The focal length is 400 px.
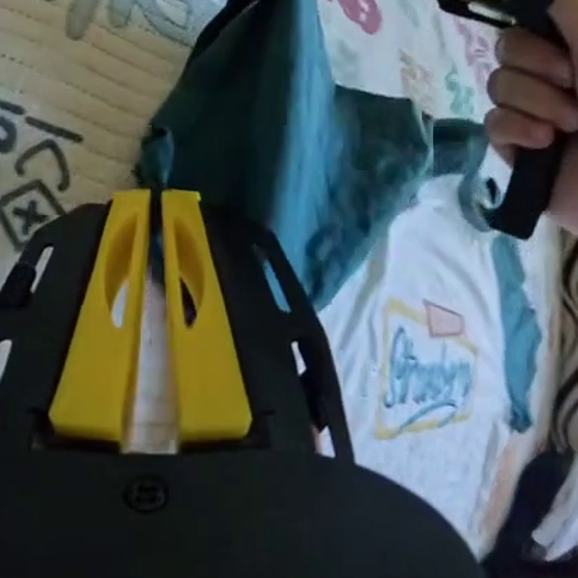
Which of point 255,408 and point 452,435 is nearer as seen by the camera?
point 255,408

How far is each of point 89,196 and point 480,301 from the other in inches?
15.77

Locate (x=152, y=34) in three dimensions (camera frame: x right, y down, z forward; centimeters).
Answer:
(-6.2, -12.6, 16.1)

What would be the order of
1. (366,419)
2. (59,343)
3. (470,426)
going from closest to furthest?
(59,343) < (366,419) < (470,426)

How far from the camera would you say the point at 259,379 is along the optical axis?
0.076 metres

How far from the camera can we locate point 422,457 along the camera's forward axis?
34.9 cm

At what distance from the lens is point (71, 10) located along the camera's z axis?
0.129 m

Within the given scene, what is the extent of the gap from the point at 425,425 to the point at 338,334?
157 mm

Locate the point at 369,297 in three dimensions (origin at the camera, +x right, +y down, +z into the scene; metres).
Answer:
(0.054, 0.007, 0.277)

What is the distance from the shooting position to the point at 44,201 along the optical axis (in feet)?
0.428

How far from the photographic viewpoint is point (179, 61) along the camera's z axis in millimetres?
173

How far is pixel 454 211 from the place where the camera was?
0.378 meters

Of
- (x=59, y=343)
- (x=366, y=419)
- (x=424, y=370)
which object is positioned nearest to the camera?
(x=59, y=343)

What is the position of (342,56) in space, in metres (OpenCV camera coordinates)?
(0.050, -0.169, 0.271)

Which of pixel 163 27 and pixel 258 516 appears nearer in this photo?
pixel 258 516

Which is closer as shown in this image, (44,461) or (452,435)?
(44,461)

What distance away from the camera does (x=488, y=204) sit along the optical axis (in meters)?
0.414

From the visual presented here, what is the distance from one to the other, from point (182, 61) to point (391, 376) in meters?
0.254

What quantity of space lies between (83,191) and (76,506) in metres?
0.130

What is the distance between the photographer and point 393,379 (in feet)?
0.990

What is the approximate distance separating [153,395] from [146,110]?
0.432 feet

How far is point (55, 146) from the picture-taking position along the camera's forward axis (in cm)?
13.2

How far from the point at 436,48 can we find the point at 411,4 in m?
0.058
